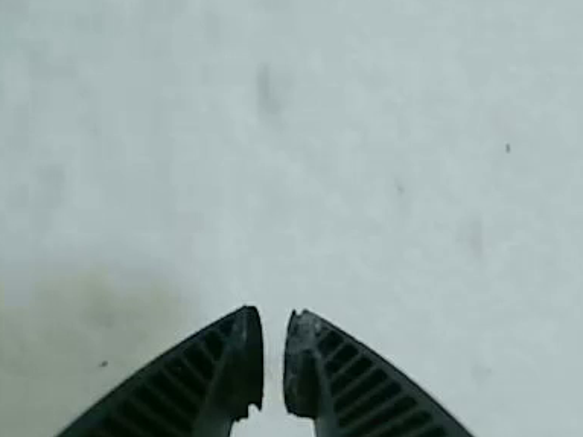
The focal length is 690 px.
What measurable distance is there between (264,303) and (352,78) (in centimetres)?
6.0

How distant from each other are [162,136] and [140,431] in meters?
0.075

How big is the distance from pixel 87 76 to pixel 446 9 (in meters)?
0.095

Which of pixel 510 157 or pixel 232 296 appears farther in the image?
pixel 510 157

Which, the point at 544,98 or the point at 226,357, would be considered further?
the point at 544,98

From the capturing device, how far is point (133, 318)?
0.472 ft

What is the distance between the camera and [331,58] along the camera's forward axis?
0.171 m

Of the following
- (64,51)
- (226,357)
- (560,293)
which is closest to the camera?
(226,357)

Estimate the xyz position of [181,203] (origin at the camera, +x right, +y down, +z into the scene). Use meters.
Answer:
(-0.024, -0.003, 0.152)

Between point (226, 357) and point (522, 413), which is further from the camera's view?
point (522, 413)

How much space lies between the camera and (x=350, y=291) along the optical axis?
16.2cm

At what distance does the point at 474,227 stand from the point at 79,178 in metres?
0.096

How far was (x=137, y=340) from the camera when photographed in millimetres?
143

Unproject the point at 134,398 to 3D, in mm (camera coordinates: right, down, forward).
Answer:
(-23, 27, 103)

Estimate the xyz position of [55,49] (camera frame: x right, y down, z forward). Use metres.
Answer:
(-0.050, -0.036, 0.149)

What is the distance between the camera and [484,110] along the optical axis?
183 mm

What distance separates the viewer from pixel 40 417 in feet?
0.441

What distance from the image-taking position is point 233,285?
0.152 metres

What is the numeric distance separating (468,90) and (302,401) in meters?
0.101

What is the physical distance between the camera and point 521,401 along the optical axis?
171mm

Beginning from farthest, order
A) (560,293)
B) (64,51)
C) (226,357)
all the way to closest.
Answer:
(560,293) > (64,51) > (226,357)

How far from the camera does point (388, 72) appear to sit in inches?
6.91
